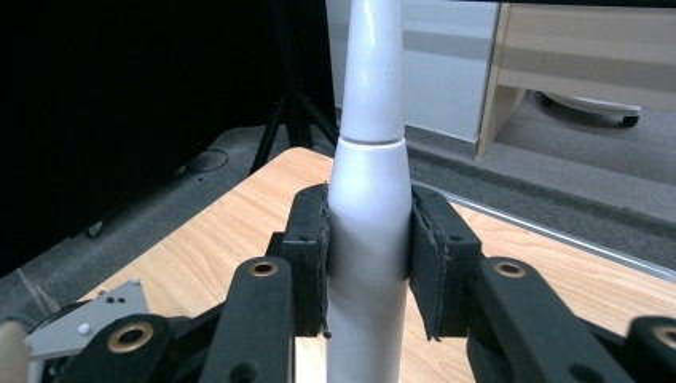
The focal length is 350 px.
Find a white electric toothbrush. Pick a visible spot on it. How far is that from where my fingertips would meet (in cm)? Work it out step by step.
Where the fingertips would meet: at (364, 211), depth ≈ 11.2 cm
White electric toothbrush: at (367, 222), depth ≈ 8.6 cm
Forward = object depth − fingertip depth = 8.6 − 11.2 = -2.6 cm
Right of the fingertips ≈ -0.1 cm
Down from the fingertips ≈ 0.1 cm
Total distance = √(forward² + right² + down²) = √((-2.6)² + (-0.1)² + 0.1²) = 2.6 cm
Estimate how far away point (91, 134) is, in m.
1.15
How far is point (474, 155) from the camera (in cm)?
139.4
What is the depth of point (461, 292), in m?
0.07
